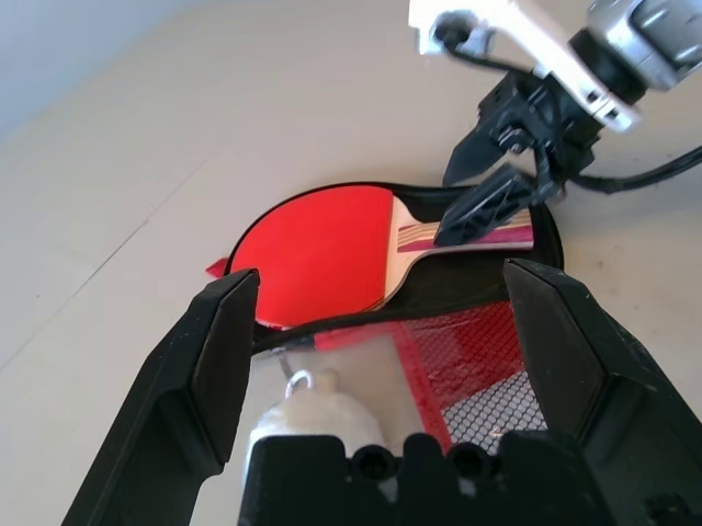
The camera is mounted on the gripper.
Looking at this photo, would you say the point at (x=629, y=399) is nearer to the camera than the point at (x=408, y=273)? Yes.
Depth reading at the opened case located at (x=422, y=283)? Approx. 12.1 inches.
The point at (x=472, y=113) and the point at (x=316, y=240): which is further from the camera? The point at (x=472, y=113).
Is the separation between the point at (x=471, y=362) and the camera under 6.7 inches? No.
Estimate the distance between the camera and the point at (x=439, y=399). Approx. 10.0 inches.
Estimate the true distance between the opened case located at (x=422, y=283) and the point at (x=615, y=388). Approx. 9.0 inches.
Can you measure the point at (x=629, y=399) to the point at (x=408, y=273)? Approx. 9.4 inches.
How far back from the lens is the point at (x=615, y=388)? Approx. 3.1 inches.
